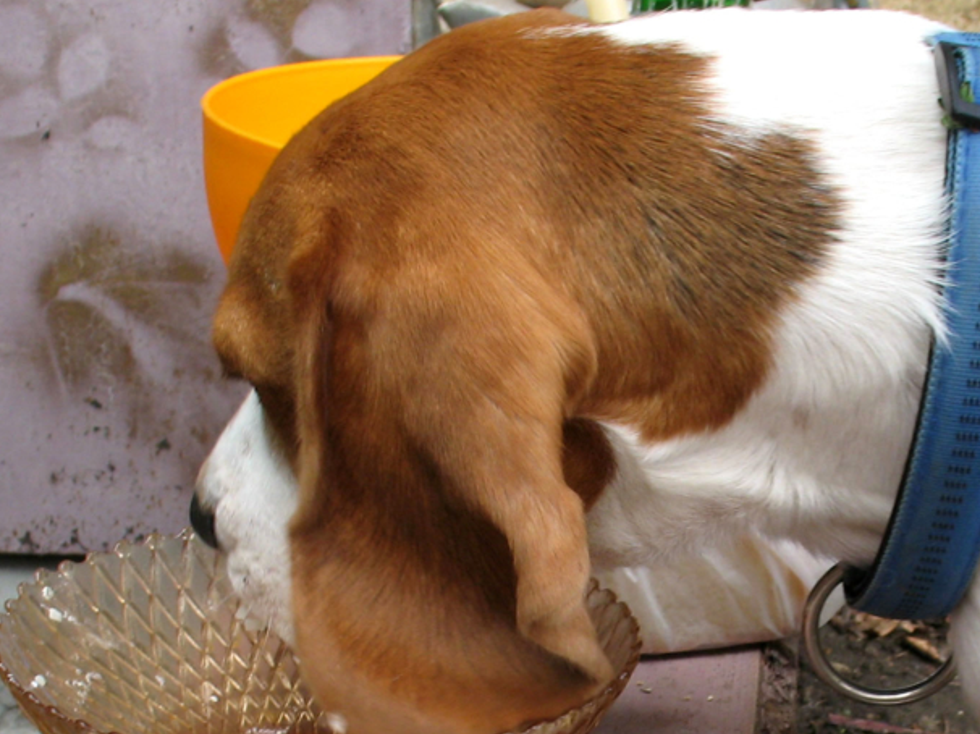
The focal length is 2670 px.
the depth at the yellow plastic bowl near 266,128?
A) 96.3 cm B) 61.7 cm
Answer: A
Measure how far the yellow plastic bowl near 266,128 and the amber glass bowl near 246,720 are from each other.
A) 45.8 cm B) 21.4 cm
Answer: B
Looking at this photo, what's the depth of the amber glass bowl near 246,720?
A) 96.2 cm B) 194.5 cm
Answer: A
